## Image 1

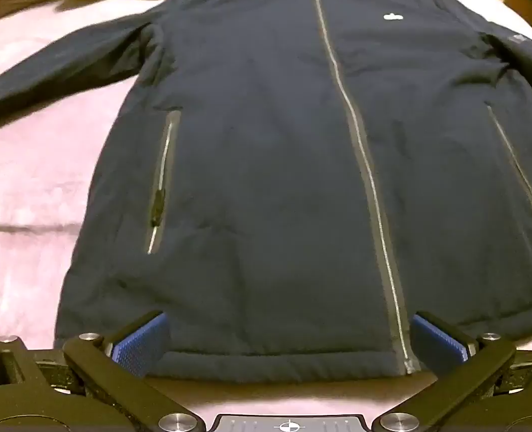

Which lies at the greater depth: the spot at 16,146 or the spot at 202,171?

spot at 16,146

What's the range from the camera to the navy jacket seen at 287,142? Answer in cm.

33.1

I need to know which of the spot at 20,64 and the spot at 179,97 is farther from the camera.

spot at 20,64

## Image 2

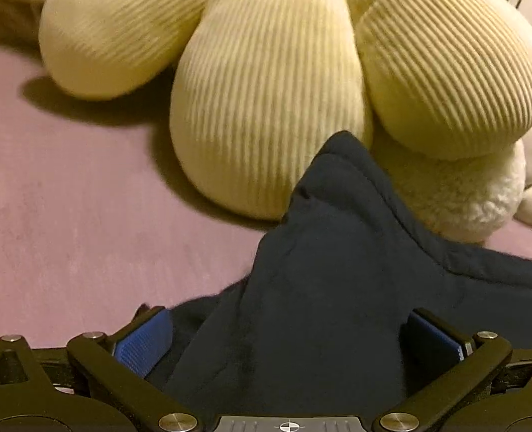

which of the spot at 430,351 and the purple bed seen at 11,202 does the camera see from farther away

purple bed seen at 11,202

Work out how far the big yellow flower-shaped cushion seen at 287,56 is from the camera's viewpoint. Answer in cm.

21.9

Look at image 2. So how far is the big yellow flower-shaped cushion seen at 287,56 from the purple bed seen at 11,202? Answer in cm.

19.2

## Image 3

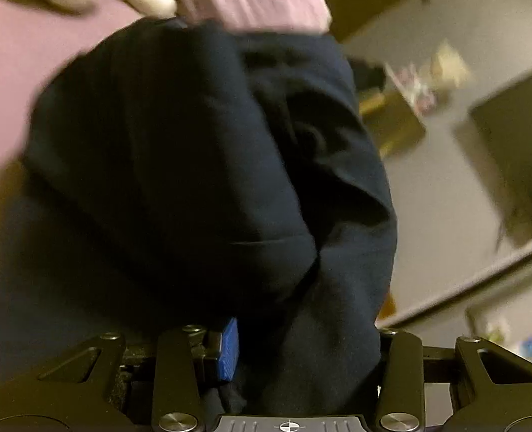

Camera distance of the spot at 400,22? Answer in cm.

254.4

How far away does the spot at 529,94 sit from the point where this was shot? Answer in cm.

160.3

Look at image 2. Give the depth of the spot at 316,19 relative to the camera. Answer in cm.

22.0

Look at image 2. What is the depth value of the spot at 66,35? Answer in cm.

24.8

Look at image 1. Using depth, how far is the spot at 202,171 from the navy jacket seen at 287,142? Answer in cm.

8.0

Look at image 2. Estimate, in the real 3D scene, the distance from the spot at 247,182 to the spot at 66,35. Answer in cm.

19.8

